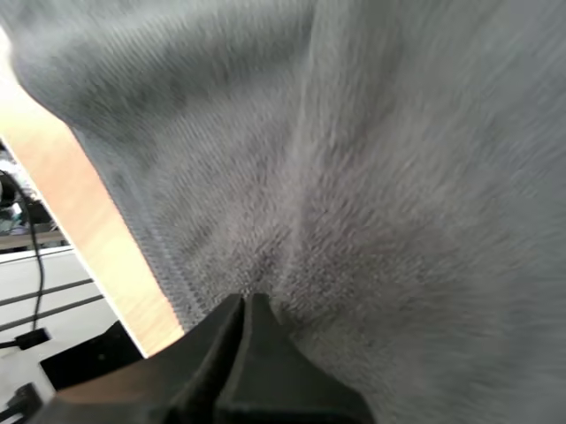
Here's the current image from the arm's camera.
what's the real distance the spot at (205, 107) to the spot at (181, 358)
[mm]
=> 90 mm
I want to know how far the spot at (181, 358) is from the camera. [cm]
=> 7.0 cm
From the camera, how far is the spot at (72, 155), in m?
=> 0.150 m
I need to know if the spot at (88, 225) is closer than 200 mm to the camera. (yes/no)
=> yes
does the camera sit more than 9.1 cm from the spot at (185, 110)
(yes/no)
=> yes
